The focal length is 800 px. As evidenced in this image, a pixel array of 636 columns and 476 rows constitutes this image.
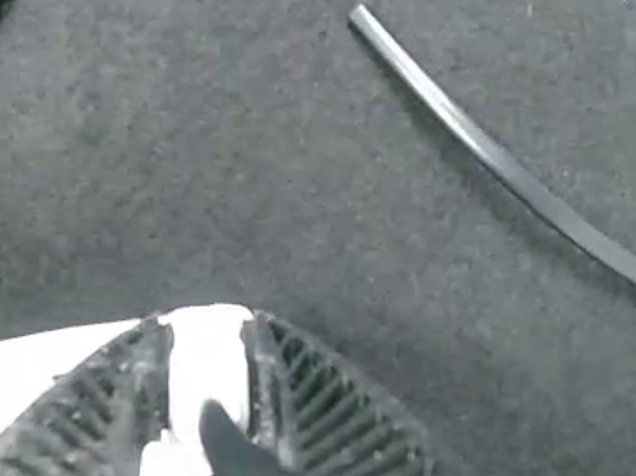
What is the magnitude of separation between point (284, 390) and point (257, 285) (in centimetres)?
5.4

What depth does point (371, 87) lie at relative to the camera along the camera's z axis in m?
0.173

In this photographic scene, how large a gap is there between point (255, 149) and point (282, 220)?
0.016m

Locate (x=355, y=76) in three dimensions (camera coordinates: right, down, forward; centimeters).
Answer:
(0.8, -3.5, 17.3)

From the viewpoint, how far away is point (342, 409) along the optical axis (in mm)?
108

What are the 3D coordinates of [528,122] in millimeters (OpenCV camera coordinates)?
(45, -25, 175)

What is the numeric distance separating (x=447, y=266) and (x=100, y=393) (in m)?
0.085

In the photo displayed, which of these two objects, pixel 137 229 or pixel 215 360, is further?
pixel 137 229

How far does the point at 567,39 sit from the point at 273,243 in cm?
7.8

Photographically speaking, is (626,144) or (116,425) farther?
(626,144)

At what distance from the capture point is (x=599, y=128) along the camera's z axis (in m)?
0.177

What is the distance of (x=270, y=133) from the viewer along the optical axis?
17.0 centimetres

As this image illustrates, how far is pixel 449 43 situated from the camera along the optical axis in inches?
6.91

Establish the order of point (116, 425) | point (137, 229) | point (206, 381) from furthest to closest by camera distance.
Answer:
point (137, 229) → point (206, 381) → point (116, 425)

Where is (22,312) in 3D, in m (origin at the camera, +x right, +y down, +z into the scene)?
(-0.060, 0.015, 0.160)

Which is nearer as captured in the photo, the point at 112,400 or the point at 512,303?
the point at 112,400

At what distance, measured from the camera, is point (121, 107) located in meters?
0.167

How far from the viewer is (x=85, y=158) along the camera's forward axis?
16.5cm

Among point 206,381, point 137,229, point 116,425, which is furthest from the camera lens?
point 137,229

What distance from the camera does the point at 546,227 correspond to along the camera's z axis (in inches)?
6.82

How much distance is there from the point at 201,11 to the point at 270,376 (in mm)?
89

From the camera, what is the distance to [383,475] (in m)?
0.096

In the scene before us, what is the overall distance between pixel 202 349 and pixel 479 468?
7.1 centimetres
